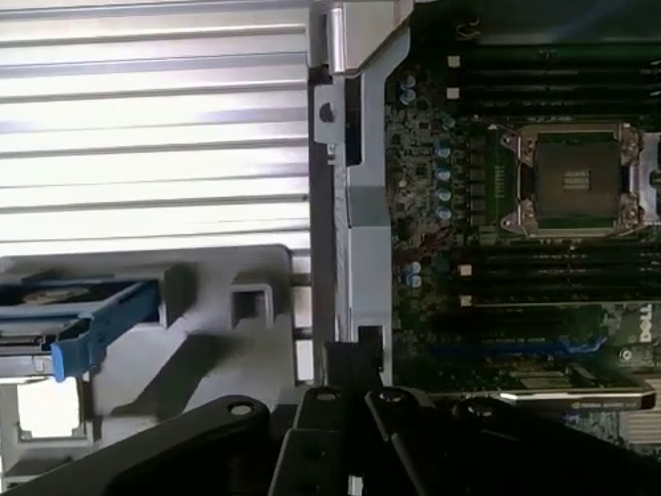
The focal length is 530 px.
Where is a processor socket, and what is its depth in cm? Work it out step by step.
Position in the image: (579, 168)
Edge pixels: (516, 180), (637, 180)
Size in pixels = 637 - 516 = 121 px
Real size ~ 7.9 cm
Depth = focal length * real size / size in pixels = 530 * 7.9 / 121 = 34.6 cm
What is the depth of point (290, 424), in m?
0.11
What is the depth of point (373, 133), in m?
0.22
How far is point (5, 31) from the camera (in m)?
0.38
